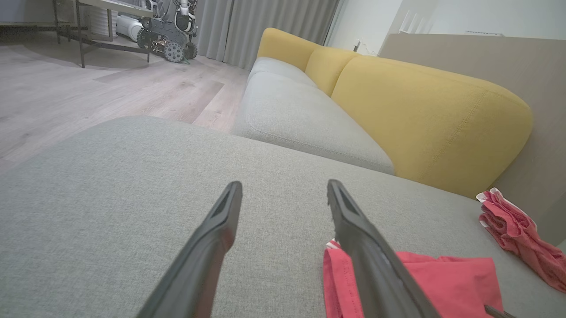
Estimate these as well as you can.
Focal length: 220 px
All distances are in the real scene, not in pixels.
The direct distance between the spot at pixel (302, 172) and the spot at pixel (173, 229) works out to 23 cm.
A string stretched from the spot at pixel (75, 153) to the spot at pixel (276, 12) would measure 354 cm.
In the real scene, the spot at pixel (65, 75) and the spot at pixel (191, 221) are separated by 173 cm, point to point.
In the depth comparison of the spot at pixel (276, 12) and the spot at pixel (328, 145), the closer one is the spot at pixel (328, 145).
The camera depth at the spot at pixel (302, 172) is 39 cm.
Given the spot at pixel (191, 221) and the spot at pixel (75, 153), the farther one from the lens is the spot at pixel (75, 153).
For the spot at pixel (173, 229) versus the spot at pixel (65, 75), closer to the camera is the spot at pixel (173, 229).
